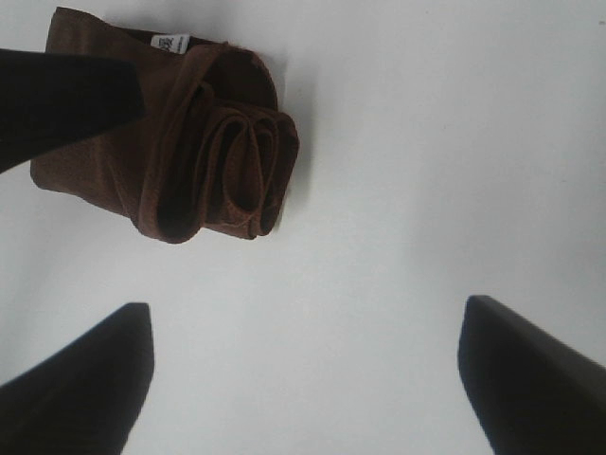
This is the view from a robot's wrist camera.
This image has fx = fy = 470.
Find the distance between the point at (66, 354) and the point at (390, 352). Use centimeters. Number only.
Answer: 21.1
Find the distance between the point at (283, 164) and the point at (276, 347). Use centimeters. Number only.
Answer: 11.4
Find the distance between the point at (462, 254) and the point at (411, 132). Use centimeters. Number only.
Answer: 7.3
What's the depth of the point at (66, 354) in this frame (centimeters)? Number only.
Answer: 9.1
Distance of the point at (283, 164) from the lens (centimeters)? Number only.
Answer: 27.3
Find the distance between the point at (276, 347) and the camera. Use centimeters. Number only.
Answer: 29.6
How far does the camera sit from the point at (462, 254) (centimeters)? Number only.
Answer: 25.8
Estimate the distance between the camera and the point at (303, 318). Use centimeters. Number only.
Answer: 29.0
